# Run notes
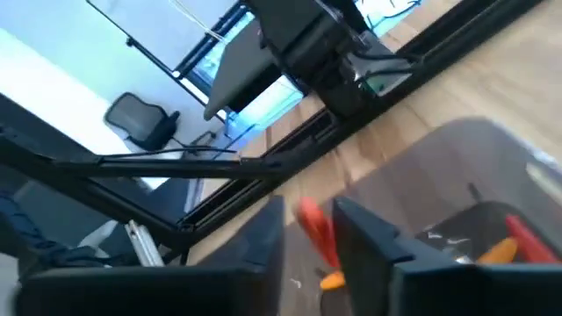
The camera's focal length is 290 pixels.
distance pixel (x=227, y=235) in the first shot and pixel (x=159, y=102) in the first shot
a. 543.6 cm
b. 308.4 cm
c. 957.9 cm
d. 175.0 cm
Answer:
b
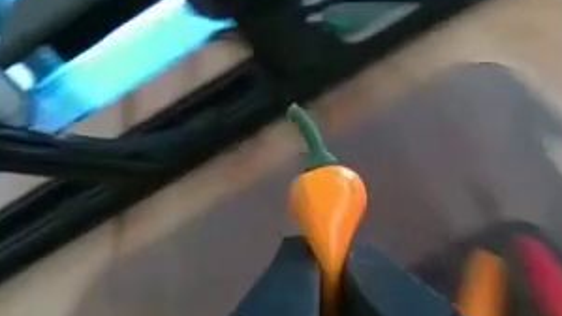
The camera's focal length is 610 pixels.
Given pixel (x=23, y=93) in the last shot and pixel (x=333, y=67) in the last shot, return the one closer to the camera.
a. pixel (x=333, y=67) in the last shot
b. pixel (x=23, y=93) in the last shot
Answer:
a
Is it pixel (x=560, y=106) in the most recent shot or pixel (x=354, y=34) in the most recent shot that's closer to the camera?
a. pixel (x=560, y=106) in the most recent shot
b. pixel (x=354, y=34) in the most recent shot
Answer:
a
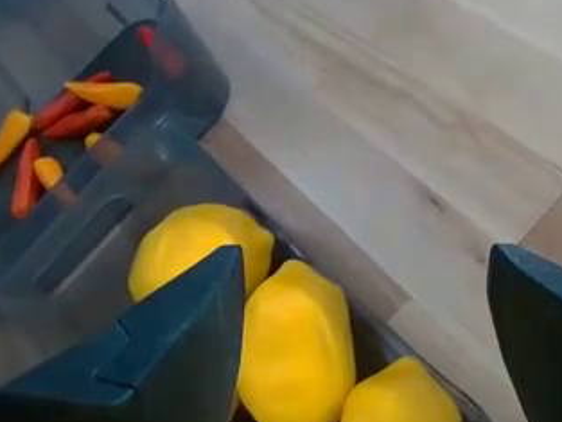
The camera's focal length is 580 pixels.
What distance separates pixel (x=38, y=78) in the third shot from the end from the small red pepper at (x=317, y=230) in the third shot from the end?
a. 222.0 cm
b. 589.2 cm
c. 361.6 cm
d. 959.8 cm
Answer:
c
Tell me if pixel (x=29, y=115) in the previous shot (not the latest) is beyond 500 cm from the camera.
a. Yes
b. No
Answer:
b
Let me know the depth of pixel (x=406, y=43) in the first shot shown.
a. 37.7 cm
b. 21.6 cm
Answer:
a
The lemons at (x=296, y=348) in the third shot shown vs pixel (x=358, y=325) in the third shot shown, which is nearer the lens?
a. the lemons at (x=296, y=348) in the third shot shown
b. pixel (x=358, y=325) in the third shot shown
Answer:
a
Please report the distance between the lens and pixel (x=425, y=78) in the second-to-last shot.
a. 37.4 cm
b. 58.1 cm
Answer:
a
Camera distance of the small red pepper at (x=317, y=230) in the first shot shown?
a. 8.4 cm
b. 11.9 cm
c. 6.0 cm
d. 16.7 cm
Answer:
b
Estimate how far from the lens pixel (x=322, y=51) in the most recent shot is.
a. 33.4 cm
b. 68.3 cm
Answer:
a
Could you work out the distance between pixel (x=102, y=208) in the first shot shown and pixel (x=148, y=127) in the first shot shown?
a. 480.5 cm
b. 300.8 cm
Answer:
b
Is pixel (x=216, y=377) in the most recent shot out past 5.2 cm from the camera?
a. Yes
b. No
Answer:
a
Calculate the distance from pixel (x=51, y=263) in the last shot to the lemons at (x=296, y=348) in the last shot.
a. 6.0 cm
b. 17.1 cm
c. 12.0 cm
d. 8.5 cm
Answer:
c
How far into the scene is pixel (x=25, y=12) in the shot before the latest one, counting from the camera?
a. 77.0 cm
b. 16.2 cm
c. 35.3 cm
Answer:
a
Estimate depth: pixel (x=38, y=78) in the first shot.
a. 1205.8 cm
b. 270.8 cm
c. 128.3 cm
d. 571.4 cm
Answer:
b
